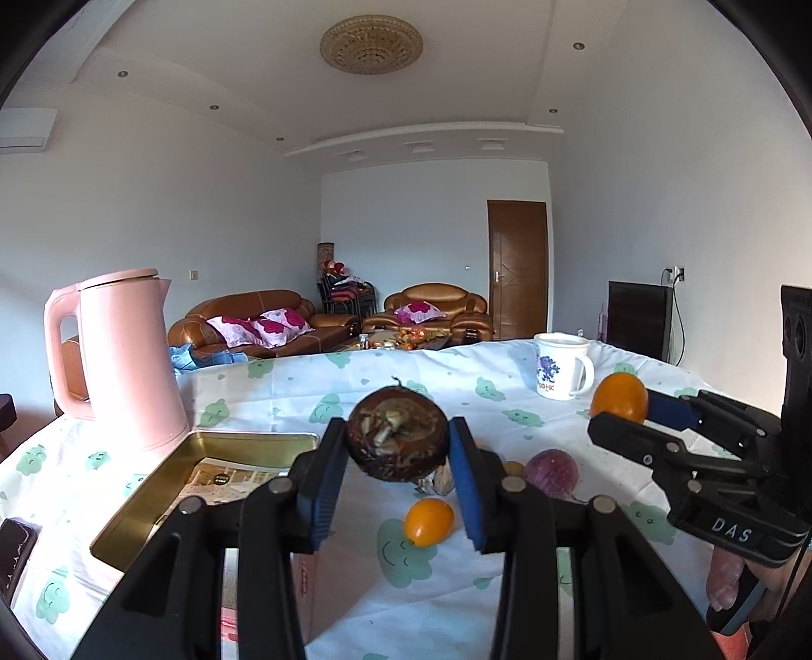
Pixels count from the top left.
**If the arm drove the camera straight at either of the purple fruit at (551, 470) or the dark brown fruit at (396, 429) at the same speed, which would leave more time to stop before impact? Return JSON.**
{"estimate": "the purple fruit"}

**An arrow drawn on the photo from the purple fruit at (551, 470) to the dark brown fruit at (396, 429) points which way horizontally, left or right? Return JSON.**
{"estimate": "left"}

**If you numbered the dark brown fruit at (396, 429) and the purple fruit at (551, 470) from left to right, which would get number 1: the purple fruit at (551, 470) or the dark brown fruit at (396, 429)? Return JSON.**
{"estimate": "the dark brown fruit"}

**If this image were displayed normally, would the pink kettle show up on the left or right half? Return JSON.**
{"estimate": "left"}

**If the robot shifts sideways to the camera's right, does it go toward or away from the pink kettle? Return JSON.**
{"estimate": "away from"}

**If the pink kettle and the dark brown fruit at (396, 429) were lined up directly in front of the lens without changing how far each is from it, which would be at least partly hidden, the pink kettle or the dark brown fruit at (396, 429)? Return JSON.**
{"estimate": "the pink kettle"}

